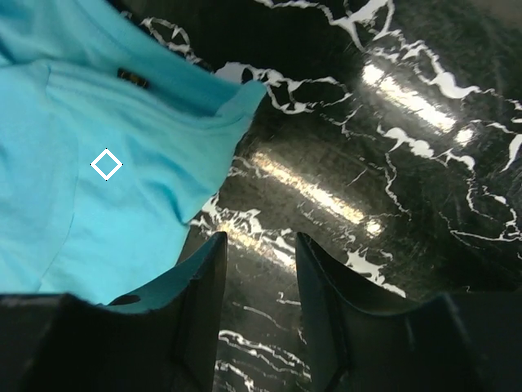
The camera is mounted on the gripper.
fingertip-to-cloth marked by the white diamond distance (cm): 12.9
